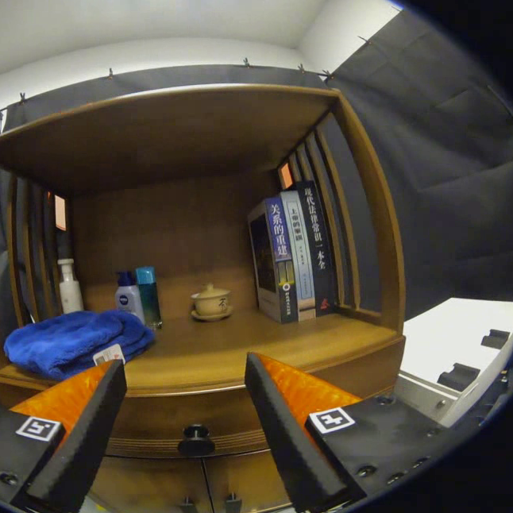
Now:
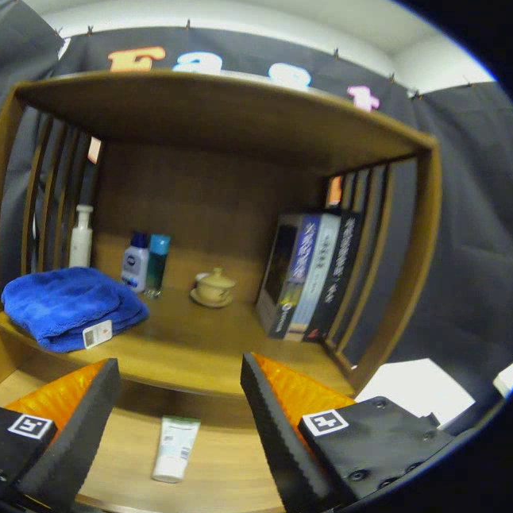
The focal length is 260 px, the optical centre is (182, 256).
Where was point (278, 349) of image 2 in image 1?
[297, 329]
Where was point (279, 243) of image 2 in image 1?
[256, 238]
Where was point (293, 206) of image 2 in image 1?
[255, 203]
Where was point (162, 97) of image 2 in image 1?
[108, 128]
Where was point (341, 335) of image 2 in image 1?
[351, 295]
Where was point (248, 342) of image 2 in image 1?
[263, 335]
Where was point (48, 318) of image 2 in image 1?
[53, 349]
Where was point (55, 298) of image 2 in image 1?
[58, 335]
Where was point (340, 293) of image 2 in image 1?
[330, 258]
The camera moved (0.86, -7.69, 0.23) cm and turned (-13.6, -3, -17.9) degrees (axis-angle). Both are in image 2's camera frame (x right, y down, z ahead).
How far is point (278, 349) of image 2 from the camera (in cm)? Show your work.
In image 1: (297, 329)
Lens distortion: too large to triangulate
Depth ≈ 38.8 cm
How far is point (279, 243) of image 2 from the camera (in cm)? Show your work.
In image 1: (256, 238)
Lens distortion: too large to triangulate
Depth ≈ 51.4 cm
